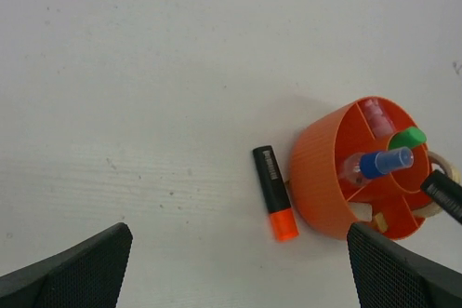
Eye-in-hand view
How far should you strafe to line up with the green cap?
Right 15.5 centimetres
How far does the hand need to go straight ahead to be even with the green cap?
18.0 centimetres
